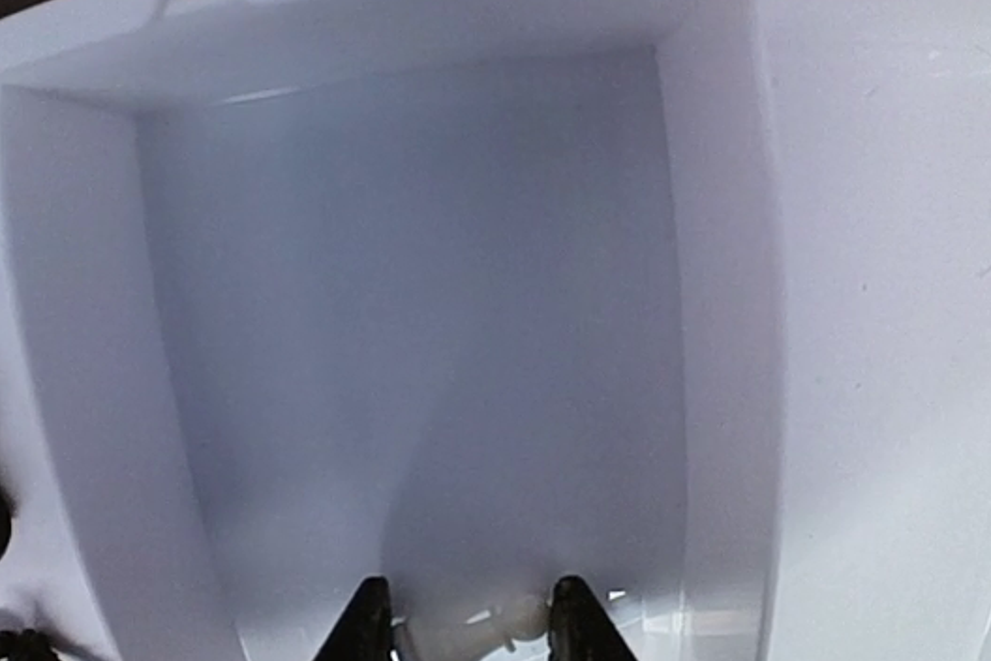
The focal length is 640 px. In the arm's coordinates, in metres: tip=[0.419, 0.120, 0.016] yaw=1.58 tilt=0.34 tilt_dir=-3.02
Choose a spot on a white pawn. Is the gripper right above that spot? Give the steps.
White pawn: at (440, 652)
Where the gripper would land: (474, 602)
Error right in the picture ≈ -0.006 m
Error up in the picture ≈ -0.011 m
Picture right, in the arm's axes = (cos(yaw), sin(yaw)) = (cos(1.58), sin(1.58)) = (-0.009, 1.000)
Picture up, in the arm's axes = (-sin(yaw), cos(yaw)) = (-1.000, -0.009)
Move = error right × picture right + error up × picture up = -0.006 × (-0.009, 1.000) + (-0.011) × (-1.000, -0.009) = (0.011, -0.006) m
New position = tip + move = (0.419, 0.120) + (0.011, -0.006) = (0.430, 0.114) m
Distance to move = √(0.011² + (-0.006)²) = 0.013 m
Lined up (within 0.02 m)? 0.013 < 0.02, so yes
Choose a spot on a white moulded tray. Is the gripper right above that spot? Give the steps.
White moulded tray: at (473, 258)
Where the gripper would land: (474, 602)
Error right in the picture ≈ 0.001 m
Error up in the picture ≈ 0.056 m
Picture right, in the arm's axes = (cos(yaw), sin(yaw)) = (cos(1.58), sin(1.58)) = (-0.009, 1.000)
Picture up, in the arm's axes = (-sin(yaw), cos(yaw)) = (-1.000, -0.009)
Move = error right × picture right + error up × picture up = 0.001 × (-0.009, 1.000) + 0.056 × (-1.000, -0.009) = (-0.056, 0.000) m
New position = tip + move = (0.419, 0.120) + (-0.056, 0.000) = (0.363, 0.120) m
Distance to move = √((-0.056)² + 0.000²) = 0.056 m
Lined up (within 0.02 m)? 0.056 ≥ 0.02, so no
